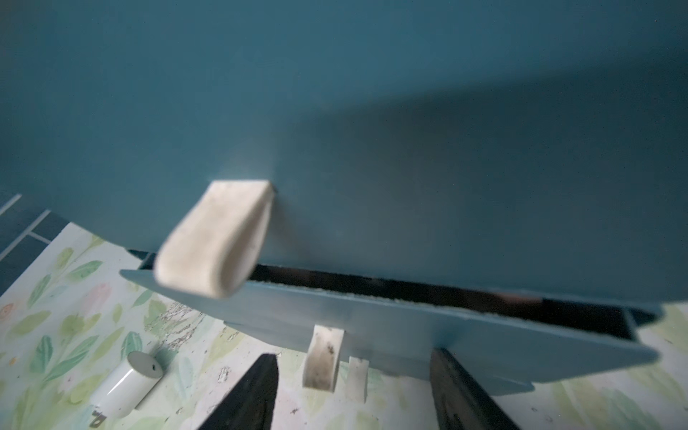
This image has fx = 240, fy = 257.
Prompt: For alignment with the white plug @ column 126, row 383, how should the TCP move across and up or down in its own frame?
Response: 18.5cm left and 11.5cm down

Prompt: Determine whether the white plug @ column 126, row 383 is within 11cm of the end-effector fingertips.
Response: No

